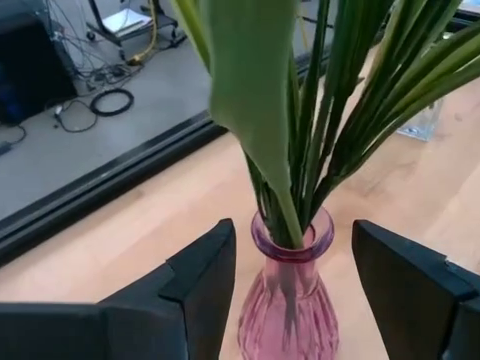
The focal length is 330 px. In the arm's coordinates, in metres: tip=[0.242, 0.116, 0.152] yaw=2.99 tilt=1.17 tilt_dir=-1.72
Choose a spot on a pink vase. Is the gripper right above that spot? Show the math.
Pink vase: pixel (285, 299)
Where the gripper would land: (293, 239)
Offset right in the picture ≈ 0.000 m
Offset up in the picture ≈ 0.013 m, after correcting for the viewing angle (in raw pixels, the point is below the landing spot)
Picture right, in the arm's axes = (cos(yaw), sin(yaw)) = (cos(2.99), sin(2.99)) = (-0.989, 0.151)
Picture up, in the arm's axes = (-sin(yaw), cos(yaw)) = (-0.151, -0.989)
Move = offset right × picture right + offset up × picture up = 0.000 × (-0.989, 0.151) + 0.013 × (-0.151, -0.989) = (-0.002, -0.013) m
New position = tip + move = (0.242, 0.116) + (-0.002, -0.013) = (0.240, 0.103) m
Length of the move = √((-0.002)² + (-0.013)²) = 0.013 m
Lined up (within 0.02 m)? 0.013 < 0.02, so yes
